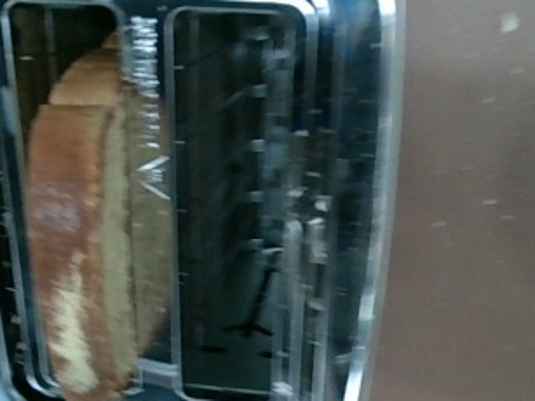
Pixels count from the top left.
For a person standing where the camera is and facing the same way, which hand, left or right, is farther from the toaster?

right

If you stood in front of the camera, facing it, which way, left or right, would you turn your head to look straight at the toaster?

right

